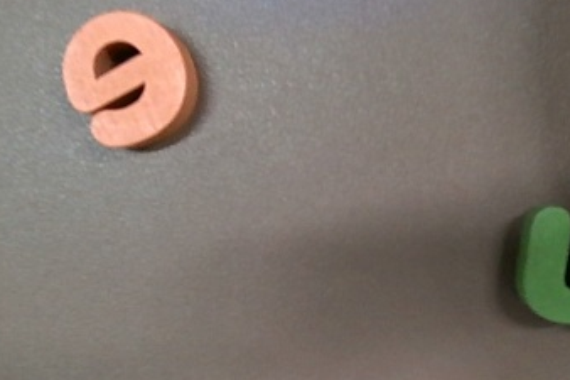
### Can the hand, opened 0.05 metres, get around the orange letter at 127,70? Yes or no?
yes

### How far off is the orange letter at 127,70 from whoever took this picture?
13.1 centimetres

